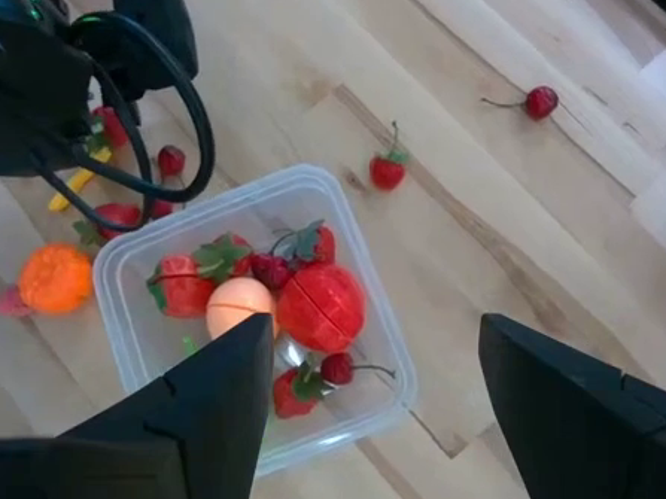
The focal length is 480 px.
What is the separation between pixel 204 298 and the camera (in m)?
0.340

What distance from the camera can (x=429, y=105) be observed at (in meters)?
0.382

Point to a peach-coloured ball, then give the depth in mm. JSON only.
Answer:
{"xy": [239, 304], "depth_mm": 314}

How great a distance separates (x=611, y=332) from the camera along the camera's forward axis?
34.3 centimetres

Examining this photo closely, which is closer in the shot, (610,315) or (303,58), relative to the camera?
(610,315)

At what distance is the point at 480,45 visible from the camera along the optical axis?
0.386m

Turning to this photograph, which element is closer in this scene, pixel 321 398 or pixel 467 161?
pixel 321 398

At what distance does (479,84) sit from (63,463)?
1.310 ft

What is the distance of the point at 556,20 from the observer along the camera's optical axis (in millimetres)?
384

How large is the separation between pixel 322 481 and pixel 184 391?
311 millimetres

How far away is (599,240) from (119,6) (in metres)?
0.360

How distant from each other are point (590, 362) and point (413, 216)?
0.293 meters

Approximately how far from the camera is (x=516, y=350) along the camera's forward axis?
8.9cm

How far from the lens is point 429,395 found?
34.7cm

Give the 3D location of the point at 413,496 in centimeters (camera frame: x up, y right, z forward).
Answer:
(-17.3, 5.6, 33.7)

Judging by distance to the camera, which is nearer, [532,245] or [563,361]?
[563,361]

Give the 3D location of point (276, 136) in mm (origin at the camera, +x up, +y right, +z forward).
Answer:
(90, -45, 389)

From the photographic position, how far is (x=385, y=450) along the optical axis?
344 mm
